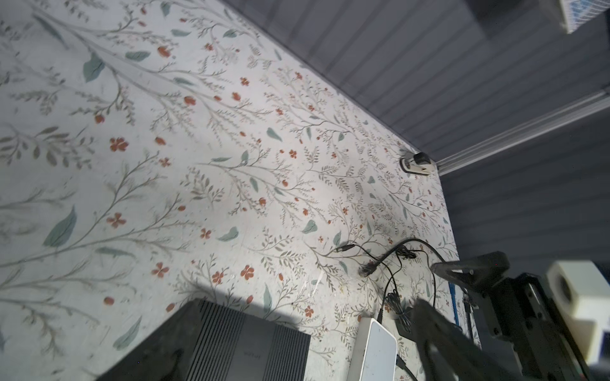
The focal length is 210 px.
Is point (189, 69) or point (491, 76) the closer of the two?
point (189, 69)

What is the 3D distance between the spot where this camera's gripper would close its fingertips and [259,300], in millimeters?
198

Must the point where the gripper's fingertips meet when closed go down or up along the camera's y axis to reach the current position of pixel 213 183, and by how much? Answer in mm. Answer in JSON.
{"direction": "up", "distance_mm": 60}

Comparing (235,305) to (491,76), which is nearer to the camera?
(235,305)

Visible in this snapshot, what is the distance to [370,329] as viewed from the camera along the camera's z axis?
1.072 ft

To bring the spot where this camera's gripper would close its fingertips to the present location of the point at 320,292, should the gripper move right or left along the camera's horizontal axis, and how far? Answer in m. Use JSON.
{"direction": "right", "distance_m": 0.024}

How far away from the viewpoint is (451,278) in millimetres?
276

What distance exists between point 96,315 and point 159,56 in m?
0.294

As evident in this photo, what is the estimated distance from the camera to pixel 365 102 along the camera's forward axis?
24.74 inches

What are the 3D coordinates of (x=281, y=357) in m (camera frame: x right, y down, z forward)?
(-0.026, 0.173, 0.237)

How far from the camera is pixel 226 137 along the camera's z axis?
31.4 centimetres

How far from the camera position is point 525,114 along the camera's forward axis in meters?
0.625

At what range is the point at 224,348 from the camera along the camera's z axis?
0.209 metres

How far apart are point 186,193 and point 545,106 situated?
91.7 cm

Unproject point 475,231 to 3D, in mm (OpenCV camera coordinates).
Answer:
(560, 126, 701)

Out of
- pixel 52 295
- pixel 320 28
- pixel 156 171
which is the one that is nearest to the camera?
pixel 52 295

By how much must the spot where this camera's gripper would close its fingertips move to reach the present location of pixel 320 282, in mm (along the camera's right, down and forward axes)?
(24, 80, 234)

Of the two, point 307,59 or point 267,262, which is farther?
point 307,59

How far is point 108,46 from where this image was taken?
26.0 cm

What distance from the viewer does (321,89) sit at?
50.4 cm

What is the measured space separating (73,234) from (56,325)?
0.223ft

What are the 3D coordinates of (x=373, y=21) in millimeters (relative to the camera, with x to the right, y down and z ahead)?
(144, -335, 452)

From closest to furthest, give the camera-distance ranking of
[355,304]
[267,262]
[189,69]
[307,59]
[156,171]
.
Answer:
[156,171] < [267,262] < [189,69] < [355,304] < [307,59]

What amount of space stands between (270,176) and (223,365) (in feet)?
0.734

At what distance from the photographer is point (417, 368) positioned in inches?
15.39

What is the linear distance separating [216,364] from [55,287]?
14.7 centimetres

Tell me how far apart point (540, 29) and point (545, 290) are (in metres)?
0.526
